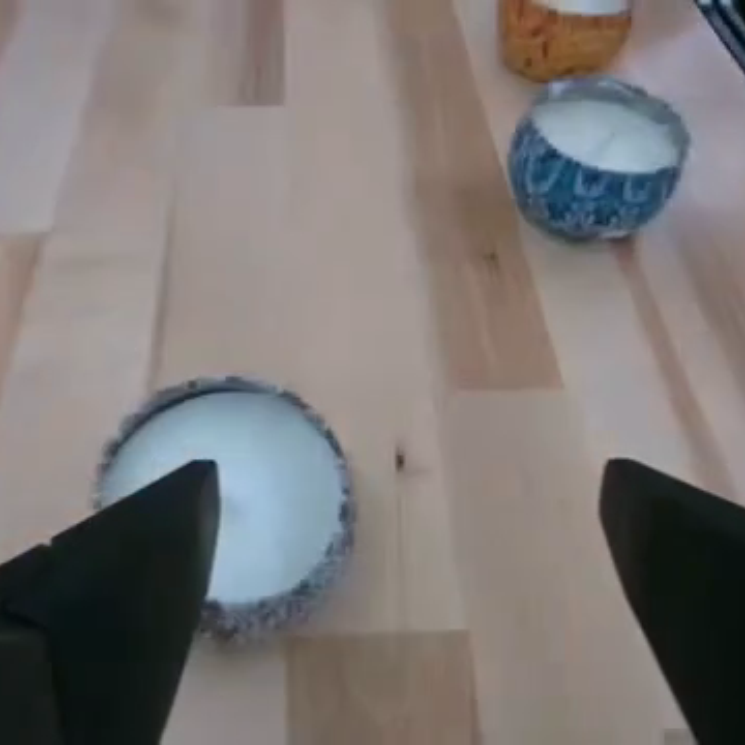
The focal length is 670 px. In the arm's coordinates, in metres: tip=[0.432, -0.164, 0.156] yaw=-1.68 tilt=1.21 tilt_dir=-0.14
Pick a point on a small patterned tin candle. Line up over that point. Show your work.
Small patterned tin candle: pixel (601, 143)
Where the gripper would land: (375, 703)
Offset right in the picture ≈ 0.076 m
Offset up in the picture ≈ 0.155 m
Picture right, in the arm's axes = (cos(yaw), sin(yaw)) = (cos(-1.68), sin(-1.68)) = (-0.109, -0.994)
Picture up, in the arm's axes = (-sin(yaw), cos(yaw)) = (0.994, -0.109)
Move = offset right * picture right + offset up * picture up = 0.076 * (-0.109, -0.994) + 0.155 * (0.994, -0.109) = (0.146, -0.092) m
New position = tip + move = (0.432, -0.164) + (0.146, -0.092) = (0.578, -0.256) m
Length of the move = sqrt(0.146^2 + (-0.092)^2) = 0.173 m
Lined up to begin with (within 0.02 m)? 0.173 >= 0.02, so no
